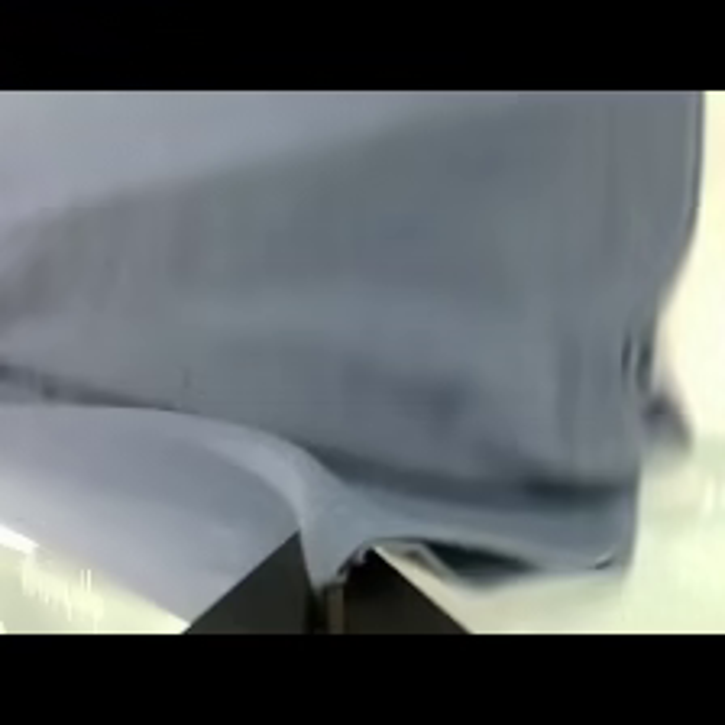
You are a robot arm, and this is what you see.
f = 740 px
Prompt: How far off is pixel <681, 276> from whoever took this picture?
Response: About 20.5 centimeters.

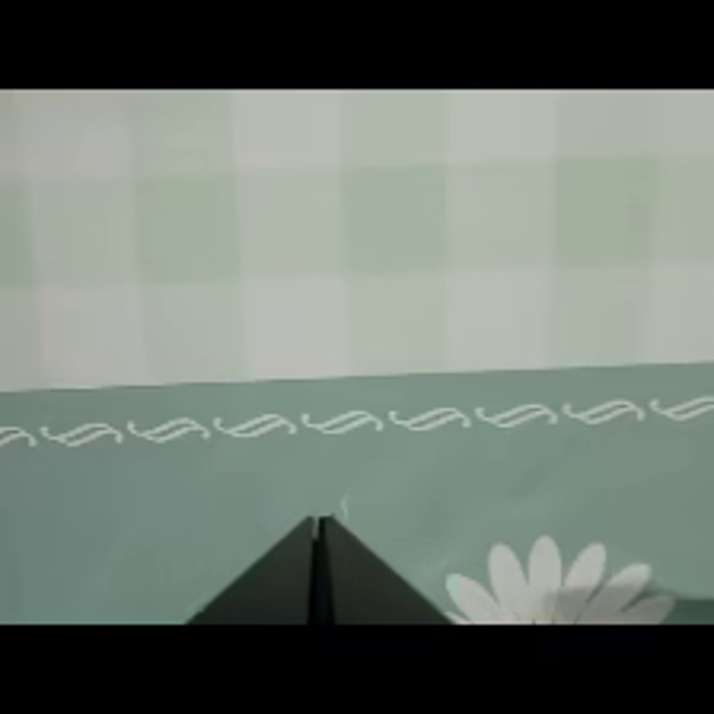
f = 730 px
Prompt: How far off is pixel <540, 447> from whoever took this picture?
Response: About 31.6 centimeters.

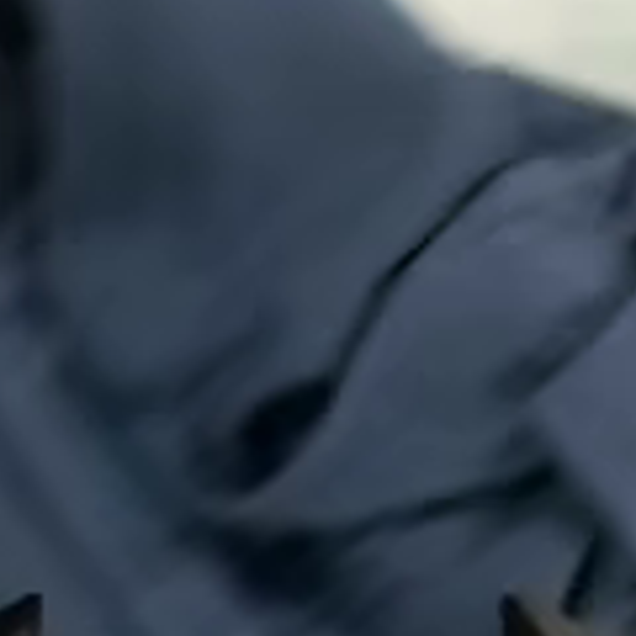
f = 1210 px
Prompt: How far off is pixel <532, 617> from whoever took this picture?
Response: About 18.2 centimeters.

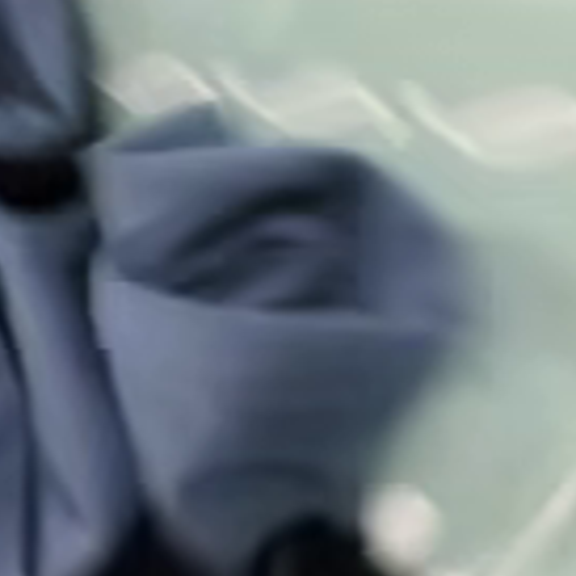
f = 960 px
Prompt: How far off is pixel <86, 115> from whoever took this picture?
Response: About 18.7 centimeters.

